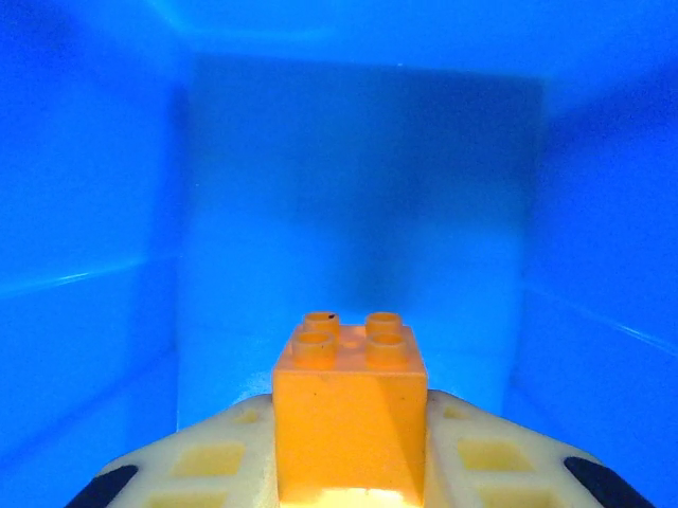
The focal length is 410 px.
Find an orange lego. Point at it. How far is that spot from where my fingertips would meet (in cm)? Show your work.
Where the fingertips would meet: pixel (349, 416), depth ≈ 9.3 cm
Orange lego: pixel (350, 383), depth ≈ 7.9 cm
Forward = object depth - fingertip depth = 7.9 - 9.3 = -1.4 cm
Right of the fingertips ≈ 0.0 cm
Down from the fingertips ≈ -1.2 cm
Straight-line distance = √(forward² + right² + down²) = √((-1.4)² + 0.0² + (-1.2)²) = 1.8 cm
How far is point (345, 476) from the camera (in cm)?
8.1
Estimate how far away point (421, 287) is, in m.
0.151
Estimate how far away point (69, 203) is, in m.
0.097
